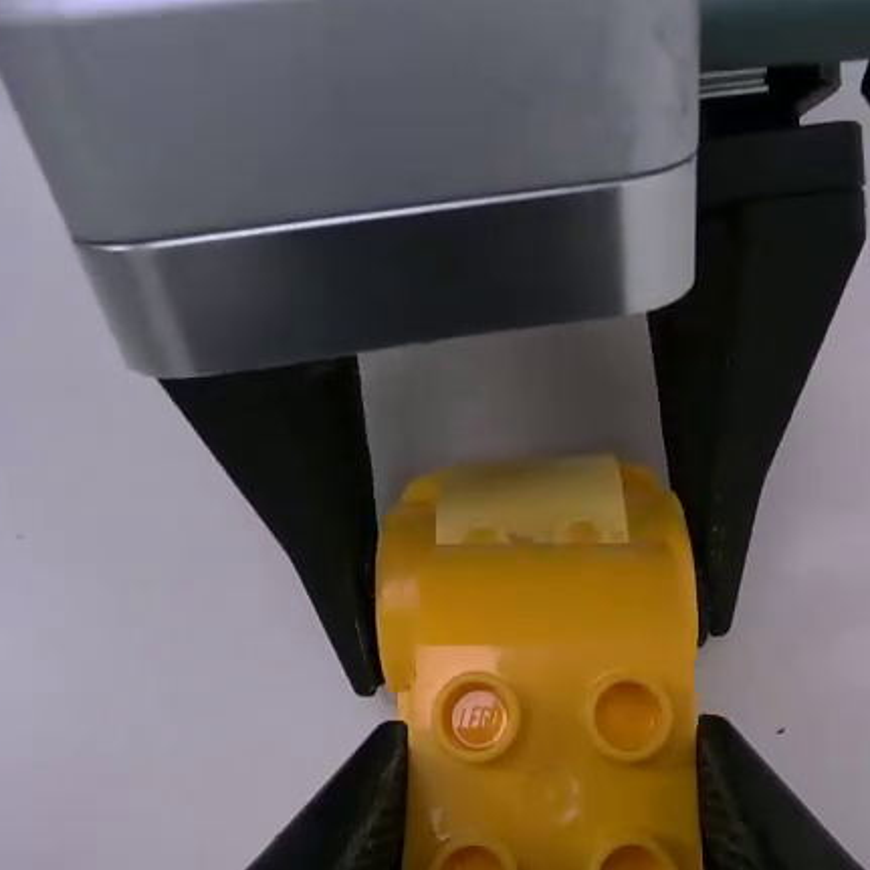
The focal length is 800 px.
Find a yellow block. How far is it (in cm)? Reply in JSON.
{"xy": [537, 596], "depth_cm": 9.2}
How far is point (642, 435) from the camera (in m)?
0.180
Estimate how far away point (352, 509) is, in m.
0.123
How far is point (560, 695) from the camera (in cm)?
8.6
